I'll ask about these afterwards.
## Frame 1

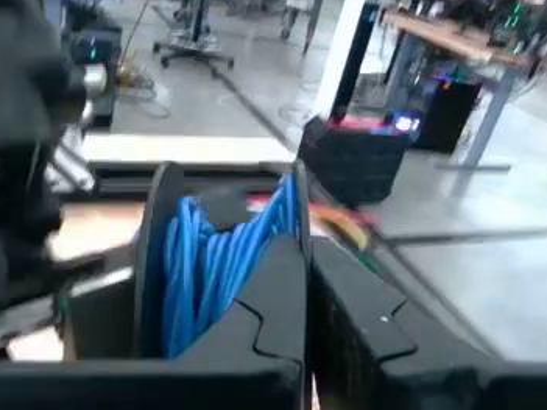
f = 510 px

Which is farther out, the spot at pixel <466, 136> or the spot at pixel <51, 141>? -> The more distant is the spot at pixel <466, 136>.
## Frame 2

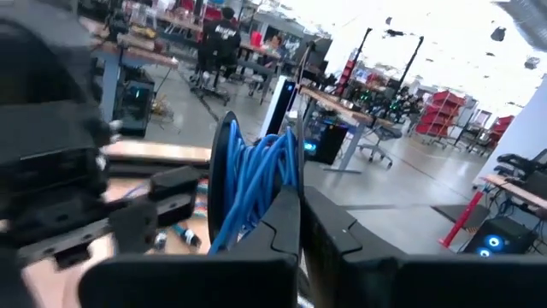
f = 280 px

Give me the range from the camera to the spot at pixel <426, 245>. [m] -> Somewhere near 2.35 meters.
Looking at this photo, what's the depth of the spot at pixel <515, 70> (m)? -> 4.53 meters.
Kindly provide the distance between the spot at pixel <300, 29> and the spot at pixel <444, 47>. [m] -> ~2.52 meters
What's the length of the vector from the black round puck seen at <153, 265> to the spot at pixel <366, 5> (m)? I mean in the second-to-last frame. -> Straight line: 2.36 meters.
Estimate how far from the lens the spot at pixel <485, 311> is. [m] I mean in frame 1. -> About 1.94 meters from the camera.
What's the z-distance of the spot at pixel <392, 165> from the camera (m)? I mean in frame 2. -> About 4.24 meters from the camera.
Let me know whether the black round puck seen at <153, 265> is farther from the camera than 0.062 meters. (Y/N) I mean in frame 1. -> Y.
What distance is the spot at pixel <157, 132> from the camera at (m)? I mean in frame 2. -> Somewhere near 2.62 meters.
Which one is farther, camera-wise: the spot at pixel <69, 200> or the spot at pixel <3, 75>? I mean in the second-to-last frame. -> the spot at pixel <69, 200>
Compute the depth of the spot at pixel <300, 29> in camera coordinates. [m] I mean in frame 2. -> Depth: 4.86 meters.
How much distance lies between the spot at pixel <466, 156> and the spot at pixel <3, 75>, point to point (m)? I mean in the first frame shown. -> Roughly 3.46 meters in a straight line.
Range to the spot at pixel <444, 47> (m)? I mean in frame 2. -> That's 4.75 meters.
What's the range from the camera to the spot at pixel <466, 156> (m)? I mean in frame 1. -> The spot at pixel <466, 156> sits about 3.30 meters away.
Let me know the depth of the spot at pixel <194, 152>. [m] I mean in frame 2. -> 0.77 meters or so.
